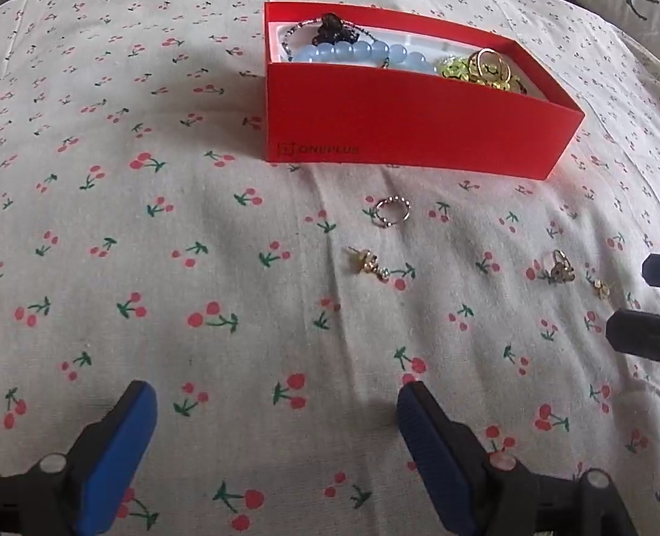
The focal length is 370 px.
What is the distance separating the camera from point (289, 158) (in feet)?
0.550

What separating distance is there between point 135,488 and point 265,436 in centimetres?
4.4

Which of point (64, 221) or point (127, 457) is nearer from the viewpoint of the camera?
point (127, 457)

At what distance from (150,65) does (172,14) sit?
100 mm

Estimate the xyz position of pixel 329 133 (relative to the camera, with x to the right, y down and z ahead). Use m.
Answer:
(0.001, -0.059, 0.159)

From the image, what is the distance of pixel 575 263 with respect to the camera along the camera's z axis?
6.33 inches

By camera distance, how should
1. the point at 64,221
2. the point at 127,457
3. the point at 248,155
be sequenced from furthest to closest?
the point at 248,155 > the point at 64,221 > the point at 127,457

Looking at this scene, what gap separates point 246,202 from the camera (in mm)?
150

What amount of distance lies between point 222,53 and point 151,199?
0.134m

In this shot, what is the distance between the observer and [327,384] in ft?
0.380

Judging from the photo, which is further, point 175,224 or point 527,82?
point 527,82

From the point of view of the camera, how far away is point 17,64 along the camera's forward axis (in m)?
0.228

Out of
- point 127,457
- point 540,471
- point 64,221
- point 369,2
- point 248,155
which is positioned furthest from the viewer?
point 369,2

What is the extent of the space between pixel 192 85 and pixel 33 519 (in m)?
0.219

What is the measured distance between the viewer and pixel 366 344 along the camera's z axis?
0.414 feet

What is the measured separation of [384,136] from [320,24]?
0.084 metres

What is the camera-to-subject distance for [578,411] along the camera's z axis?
0.118 metres

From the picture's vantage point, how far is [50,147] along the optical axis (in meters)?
0.156

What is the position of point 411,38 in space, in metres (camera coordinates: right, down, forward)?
(0.053, -0.137, 0.190)

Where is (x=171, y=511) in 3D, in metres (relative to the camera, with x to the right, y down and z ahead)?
(-0.044, 0.070, 0.084)

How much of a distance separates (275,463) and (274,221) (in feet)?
0.297

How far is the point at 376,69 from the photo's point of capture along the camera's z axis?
0.133 meters

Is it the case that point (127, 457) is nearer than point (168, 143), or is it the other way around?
point (127, 457)
